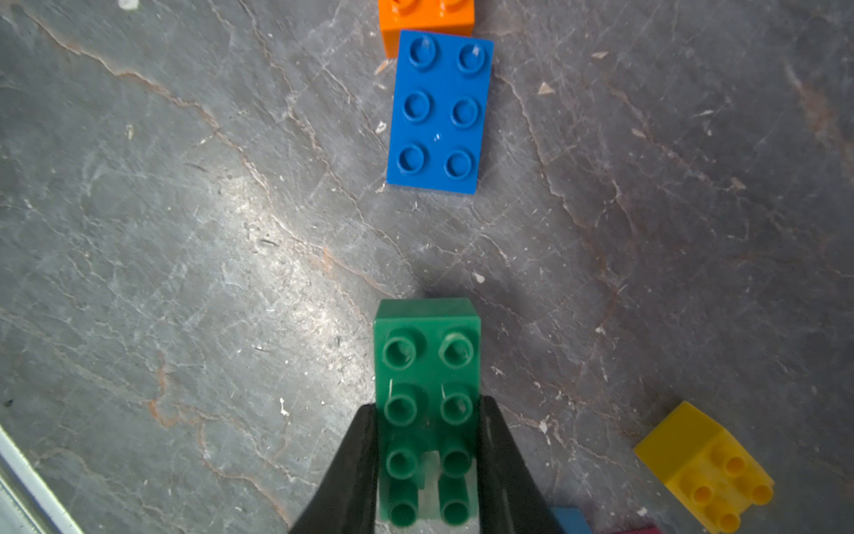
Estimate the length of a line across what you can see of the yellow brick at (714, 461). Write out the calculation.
Real size ≈ 3.1 cm
Edge pixels: (677, 497), (736, 441)
Size in pixels = √((736 − 677)² + (497 − 441)²) = 81 px
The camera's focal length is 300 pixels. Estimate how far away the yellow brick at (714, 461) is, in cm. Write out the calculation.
Distance = focal length × real size / size in pixels = 300 × 3.1 / 81 = 11.5 cm
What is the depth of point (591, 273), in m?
0.129
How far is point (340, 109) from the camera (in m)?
0.121
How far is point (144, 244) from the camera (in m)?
0.127
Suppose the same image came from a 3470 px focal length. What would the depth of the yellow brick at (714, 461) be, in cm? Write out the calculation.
Distance = focal length × real size / size in pixels = 3470 × 3.1 / 81 = 132.8 cm
